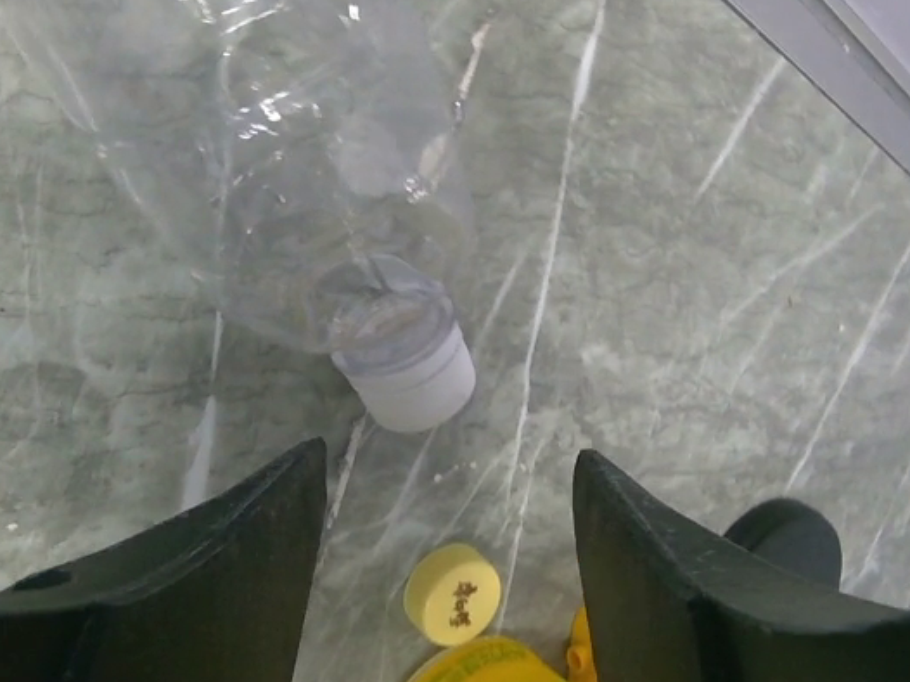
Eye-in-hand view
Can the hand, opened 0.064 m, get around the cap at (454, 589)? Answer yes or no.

Yes.

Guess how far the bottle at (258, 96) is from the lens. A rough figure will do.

Approx. 0.15 m.

